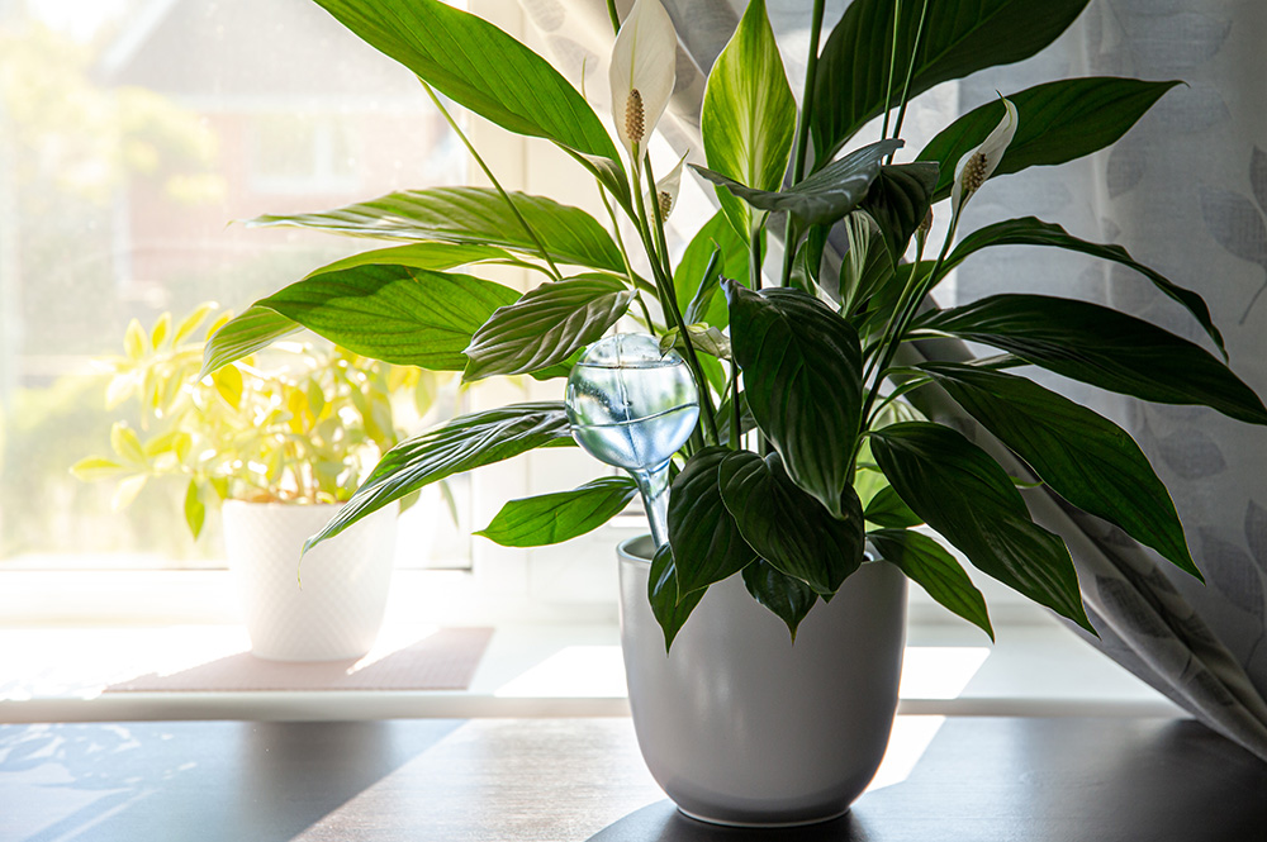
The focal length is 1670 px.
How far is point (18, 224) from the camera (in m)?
1.55
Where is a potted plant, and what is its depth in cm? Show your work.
Pixel: (265, 471)
Endpoints: (159, 319), (376, 636)
Span in the image = √((376 - 159)² + (636 - 319)²) = 384 px
True span ≈ 32.3 cm
Distance = focal length · true span / span in the image = 1670 · 32.3 / 384 = 140.5 cm
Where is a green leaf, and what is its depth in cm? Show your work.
Pixel: (468, 223)
Endpoints: (247, 223), (610, 236)
Span in the image = √((610 - 247)² + (236 - 223)²) = 363 px
True span ≈ 21.9 cm
Distance = focal length · true span / span in the image = 1670 · 21.9 / 363 = 100.8 cm
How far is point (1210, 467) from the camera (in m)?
1.29
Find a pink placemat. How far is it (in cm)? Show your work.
Pixel: (364, 674)
Endpoints: (105, 689), (482, 655)
Span in the image = √((482 - 105)² + (689 - 655)²) = 379 px
True span ≈ 31.5 cm
Distance = focal length · true span / span in the image = 1670 · 31.5 / 379 = 138.8 cm
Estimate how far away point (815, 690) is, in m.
0.99
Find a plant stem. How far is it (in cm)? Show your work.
Pixel: (674, 299)
Endpoints: (646, 157), (715, 441)
Span in the image = √((715 - 646)² + (441 - 157)²) = 292 px
True span ≈ 17.3 cm
Distance = focal length · true span / span in the image = 1670 · 17.3 / 292 = 98.9 cm
